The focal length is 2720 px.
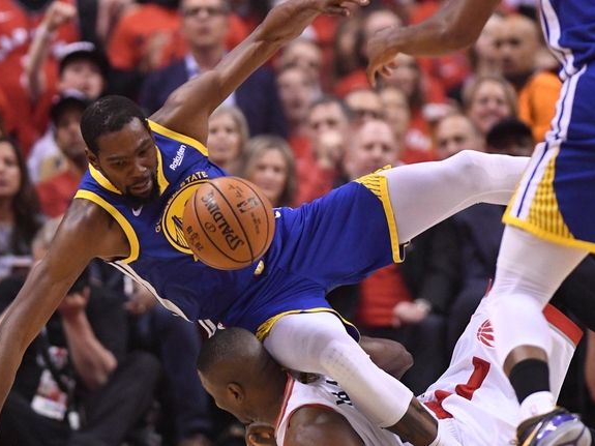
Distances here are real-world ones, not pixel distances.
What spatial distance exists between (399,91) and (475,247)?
4.07 meters

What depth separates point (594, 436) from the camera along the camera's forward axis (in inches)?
394

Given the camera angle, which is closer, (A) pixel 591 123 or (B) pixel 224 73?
(A) pixel 591 123

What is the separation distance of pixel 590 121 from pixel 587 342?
6.43m

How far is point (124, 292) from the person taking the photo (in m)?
15.7

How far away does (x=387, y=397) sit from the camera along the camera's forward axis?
975 centimetres

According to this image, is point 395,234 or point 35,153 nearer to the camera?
point 395,234

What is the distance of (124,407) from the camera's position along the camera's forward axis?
14.4 m

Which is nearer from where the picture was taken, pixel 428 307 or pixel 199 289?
pixel 199 289

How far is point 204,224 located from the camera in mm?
10055

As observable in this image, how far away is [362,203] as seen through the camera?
438 inches

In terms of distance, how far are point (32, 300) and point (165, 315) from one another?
486 cm

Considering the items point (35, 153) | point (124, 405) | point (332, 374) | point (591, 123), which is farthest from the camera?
point (35, 153)

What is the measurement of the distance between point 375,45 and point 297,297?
169cm

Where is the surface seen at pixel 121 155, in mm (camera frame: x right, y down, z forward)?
(-674, -258, 10415)

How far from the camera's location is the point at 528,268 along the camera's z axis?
8.52 metres

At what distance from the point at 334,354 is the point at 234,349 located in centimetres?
48

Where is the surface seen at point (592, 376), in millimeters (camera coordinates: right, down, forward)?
(1559, 810, 14357)

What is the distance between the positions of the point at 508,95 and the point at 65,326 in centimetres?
464

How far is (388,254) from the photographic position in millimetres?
11132

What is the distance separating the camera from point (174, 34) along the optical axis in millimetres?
20157

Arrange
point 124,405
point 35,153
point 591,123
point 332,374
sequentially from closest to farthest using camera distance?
1. point 591,123
2. point 332,374
3. point 124,405
4. point 35,153

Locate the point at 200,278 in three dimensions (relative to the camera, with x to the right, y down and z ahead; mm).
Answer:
(-394, 226, 11001)
